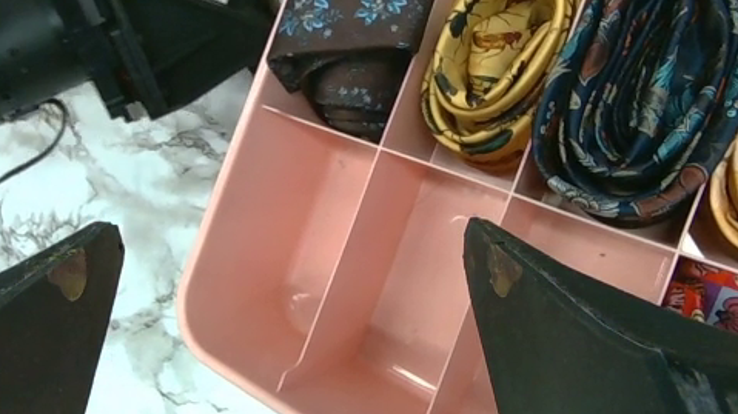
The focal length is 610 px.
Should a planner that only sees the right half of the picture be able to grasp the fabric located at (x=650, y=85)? yes
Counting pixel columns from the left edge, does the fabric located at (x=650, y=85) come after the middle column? yes
